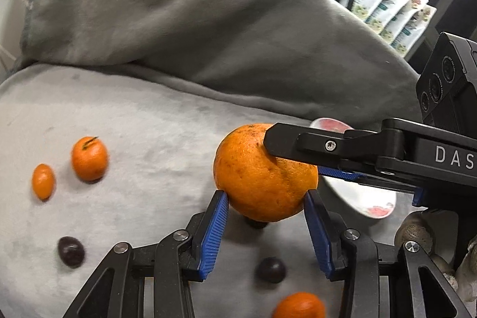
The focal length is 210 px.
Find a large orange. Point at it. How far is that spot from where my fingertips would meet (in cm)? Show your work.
Where the fingertips would meet: pixel (266, 195), depth ≈ 13.1 cm
Large orange: pixel (265, 187), depth ≈ 11.8 cm
Ahead = object depth - fingertip depth = 11.8 - 13.1 = -1.3 cm
Right of the fingertips ≈ 0.0 cm
Down from the fingertips ≈ -0.8 cm
Straight-line distance = sqrt(ahead^2 + right^2 + down^2) = sqrt((-1.3)^2 + 0.0^2 + (-0.8)^2) = 1.5 cm
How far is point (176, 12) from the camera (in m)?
0.18
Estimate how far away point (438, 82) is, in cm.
11.2
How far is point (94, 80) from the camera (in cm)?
18.9
